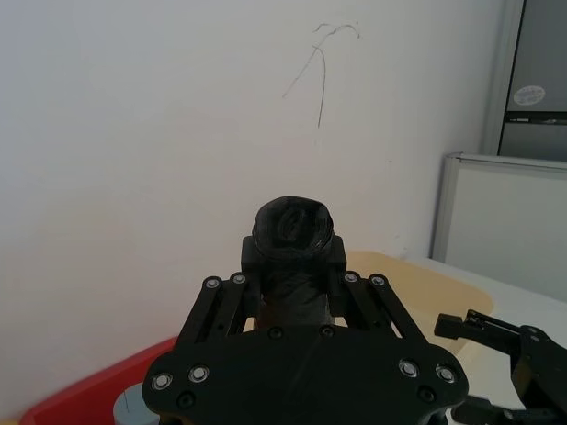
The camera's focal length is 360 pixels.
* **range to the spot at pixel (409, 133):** 706 millimeters.
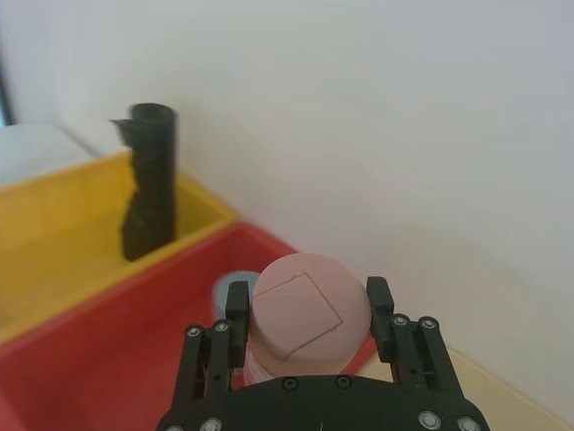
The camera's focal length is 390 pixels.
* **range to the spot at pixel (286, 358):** 152 millimeters.
